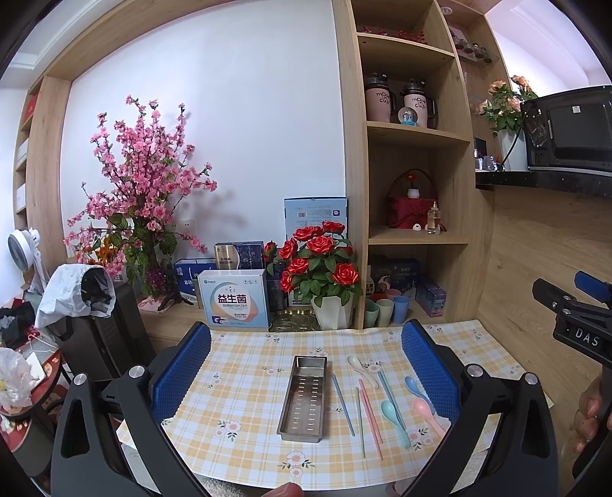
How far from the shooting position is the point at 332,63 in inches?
34.55

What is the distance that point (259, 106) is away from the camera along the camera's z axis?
0.958 meters

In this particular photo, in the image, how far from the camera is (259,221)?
1.107m

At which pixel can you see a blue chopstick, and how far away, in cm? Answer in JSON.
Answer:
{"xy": [343, 404], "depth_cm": 51.0}

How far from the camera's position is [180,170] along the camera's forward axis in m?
1.014

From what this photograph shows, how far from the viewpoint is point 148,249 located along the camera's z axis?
996 millimetres

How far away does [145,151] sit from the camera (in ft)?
2.613

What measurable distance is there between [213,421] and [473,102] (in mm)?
1482

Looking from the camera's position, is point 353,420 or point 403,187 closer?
point 353,420

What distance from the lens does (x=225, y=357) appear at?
701mm

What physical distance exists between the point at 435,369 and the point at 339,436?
19.62 inches

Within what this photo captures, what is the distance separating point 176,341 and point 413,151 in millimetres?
1369

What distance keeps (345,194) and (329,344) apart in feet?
2.144

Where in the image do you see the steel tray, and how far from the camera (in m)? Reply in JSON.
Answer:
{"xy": [303, 398], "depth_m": 0.539}

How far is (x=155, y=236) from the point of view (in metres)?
1.004

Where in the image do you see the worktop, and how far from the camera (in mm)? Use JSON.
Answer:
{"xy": [244, 367], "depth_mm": 661}

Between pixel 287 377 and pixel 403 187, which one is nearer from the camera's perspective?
pixel 287 377

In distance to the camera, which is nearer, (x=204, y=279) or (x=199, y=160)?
(x=204, y=279)

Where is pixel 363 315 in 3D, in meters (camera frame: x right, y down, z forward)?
(0.211, 0.218, 0.805)

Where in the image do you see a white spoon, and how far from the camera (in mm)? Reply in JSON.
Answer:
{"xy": [357, 363], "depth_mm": 647}

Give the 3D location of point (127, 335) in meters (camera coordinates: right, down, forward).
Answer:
(-0.696, 0.319, 0.697)

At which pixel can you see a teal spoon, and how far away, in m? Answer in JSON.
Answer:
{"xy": [394, 420], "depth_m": 0.427}
